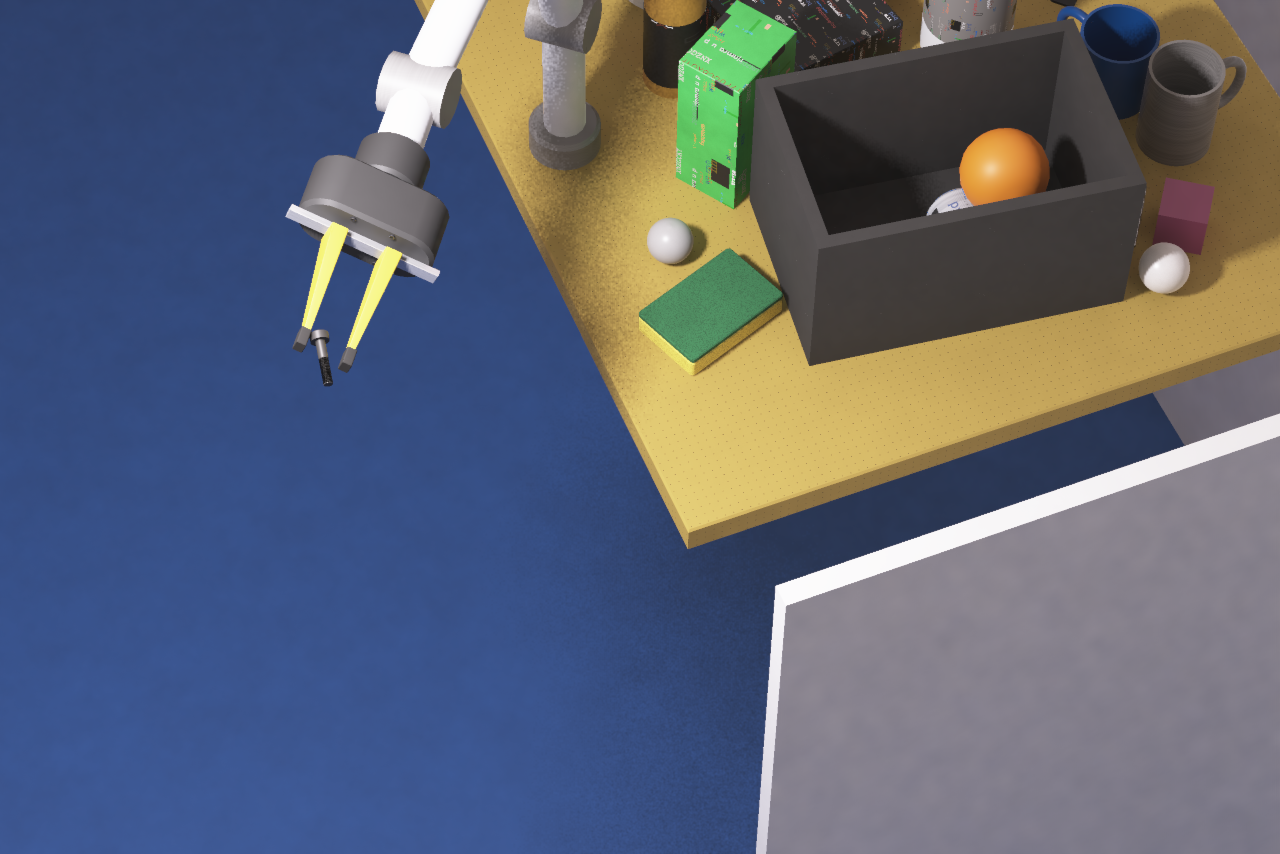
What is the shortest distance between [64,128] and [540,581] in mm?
937

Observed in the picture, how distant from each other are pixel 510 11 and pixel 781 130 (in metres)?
0.42

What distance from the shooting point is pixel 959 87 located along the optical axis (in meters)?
3.20

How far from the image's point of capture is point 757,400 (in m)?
3.14

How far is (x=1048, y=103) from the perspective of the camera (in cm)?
325.5

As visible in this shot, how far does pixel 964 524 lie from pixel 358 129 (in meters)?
1.88

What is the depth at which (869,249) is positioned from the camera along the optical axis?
304.5 cm

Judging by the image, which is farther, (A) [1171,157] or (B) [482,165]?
(B) [482,165]

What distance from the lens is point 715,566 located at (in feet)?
13.62

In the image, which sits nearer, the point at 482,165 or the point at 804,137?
the point at 804,137

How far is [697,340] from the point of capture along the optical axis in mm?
3148

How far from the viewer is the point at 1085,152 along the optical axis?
3188 mm

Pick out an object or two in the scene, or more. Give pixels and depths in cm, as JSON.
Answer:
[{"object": "sponge", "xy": [710, 311], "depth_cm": 316.7}, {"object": "mug", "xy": [1118, 50], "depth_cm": 336.2}]

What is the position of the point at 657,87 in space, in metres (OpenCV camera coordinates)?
(0.017, -0.324, 3.341)

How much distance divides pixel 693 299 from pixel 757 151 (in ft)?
0.49

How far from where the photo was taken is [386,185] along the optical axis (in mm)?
2796

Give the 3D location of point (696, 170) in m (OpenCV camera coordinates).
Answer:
(0.053, -0.239, 3.261)

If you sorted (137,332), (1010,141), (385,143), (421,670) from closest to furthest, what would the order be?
(385,143) → (1010,141) → (421,670) → (137,332)
